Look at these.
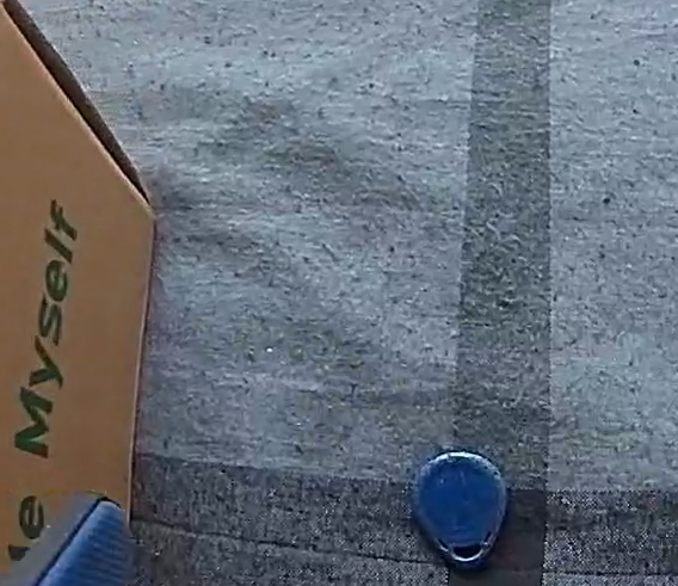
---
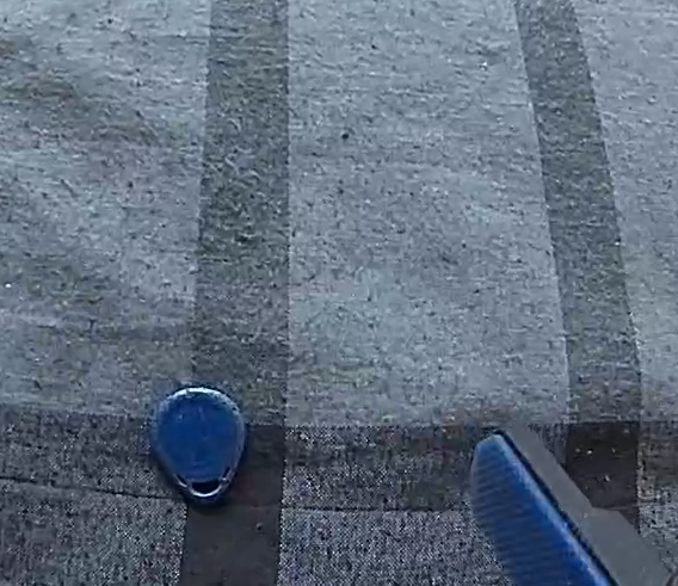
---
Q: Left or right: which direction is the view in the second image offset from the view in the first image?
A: Right.
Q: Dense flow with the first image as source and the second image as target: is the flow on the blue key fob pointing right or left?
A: Left.
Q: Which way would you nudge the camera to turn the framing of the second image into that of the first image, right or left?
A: Left.
